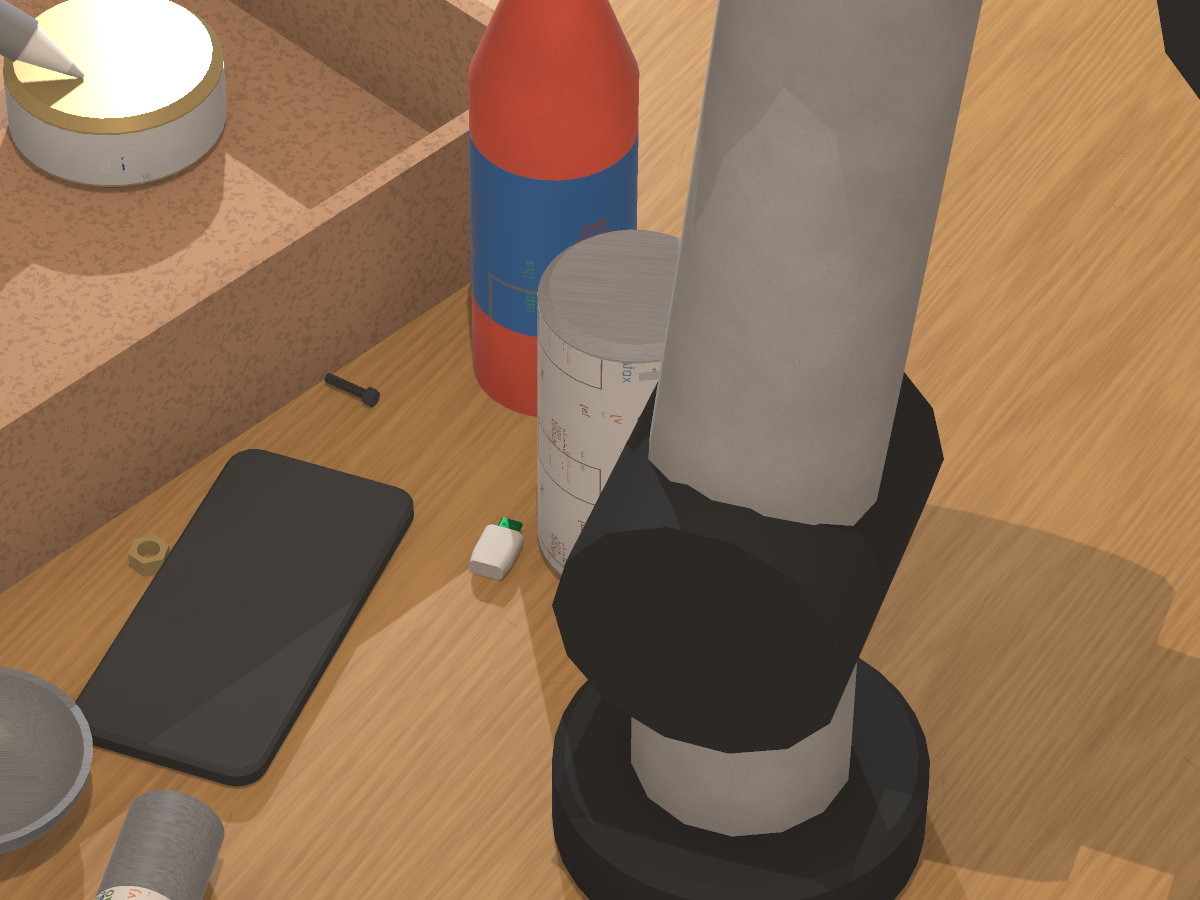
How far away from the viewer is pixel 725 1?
1279mm

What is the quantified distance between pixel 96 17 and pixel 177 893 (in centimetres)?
44.1

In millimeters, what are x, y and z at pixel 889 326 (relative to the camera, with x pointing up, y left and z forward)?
(36, -85, 1345)

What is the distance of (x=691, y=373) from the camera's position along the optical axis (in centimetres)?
136.6

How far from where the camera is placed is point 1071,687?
5.216 feet

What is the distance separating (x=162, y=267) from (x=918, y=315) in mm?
286

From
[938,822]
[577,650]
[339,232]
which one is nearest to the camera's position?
[577,650]

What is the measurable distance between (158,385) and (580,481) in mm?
159

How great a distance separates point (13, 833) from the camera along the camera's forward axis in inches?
59.39

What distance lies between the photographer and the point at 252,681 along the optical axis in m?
1.577

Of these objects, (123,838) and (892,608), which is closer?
(123,838)

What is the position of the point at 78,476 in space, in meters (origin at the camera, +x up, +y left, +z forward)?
(-0.009, 0.184, 1.616)

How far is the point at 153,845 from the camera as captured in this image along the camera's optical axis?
4.892 ft

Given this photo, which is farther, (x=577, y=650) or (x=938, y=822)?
(x=938, y=822)

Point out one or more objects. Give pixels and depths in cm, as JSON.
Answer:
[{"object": "can", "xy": [122, 94], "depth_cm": 175.6}, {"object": "plug", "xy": [497, 549], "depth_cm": 162.5}]

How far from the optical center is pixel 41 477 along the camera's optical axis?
160.1 cm

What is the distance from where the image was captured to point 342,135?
70.61 inches

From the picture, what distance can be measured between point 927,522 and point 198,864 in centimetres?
31.0
